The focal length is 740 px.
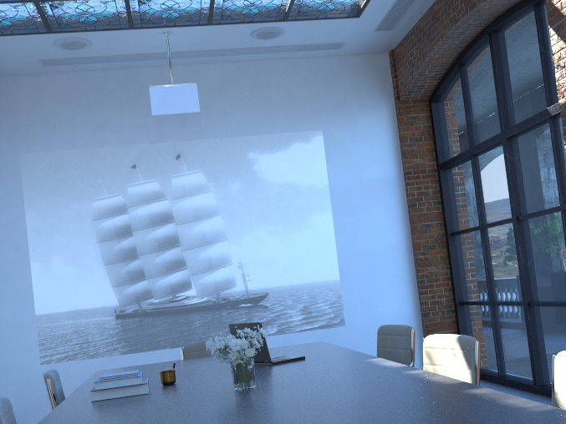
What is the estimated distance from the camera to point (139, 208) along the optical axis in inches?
335

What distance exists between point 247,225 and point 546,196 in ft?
11.4

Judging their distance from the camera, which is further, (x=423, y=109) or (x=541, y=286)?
(x=423, y=109)

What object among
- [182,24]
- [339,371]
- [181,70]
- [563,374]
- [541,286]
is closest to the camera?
[563,374]

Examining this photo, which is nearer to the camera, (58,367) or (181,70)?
(58,367)

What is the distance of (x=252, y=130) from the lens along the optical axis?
8.80m

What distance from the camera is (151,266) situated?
8.45 meters

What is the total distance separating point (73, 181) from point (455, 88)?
444 cm

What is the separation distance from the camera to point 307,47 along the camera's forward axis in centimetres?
861

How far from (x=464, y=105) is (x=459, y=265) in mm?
1913

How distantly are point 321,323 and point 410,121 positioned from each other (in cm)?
266

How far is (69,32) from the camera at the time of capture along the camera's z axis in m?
7.42

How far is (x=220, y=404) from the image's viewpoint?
322cm

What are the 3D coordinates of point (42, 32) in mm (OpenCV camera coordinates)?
(-2321, -1733, 7340)

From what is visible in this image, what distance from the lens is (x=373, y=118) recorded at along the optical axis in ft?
29.6

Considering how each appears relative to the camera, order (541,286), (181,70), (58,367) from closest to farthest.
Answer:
1. (541,286)
2. (58,367)
3. (181,70)

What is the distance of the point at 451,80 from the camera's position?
334 inches

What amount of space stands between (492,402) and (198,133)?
6632 mm

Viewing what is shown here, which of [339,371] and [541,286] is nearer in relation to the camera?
[339,371]

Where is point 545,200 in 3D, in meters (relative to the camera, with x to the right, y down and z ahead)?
(2.36, -0.10, 6.61)

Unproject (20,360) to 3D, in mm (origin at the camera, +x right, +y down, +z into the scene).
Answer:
(-2875, 1637, 8134)

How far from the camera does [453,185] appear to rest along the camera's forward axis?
8726mm

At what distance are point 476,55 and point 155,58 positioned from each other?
3491 mm
